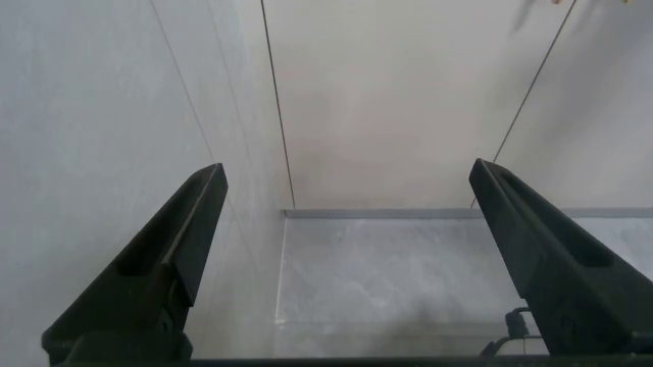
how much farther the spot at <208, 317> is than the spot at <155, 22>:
10 cm
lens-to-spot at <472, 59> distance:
47 cm
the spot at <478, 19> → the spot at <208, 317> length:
48 cm
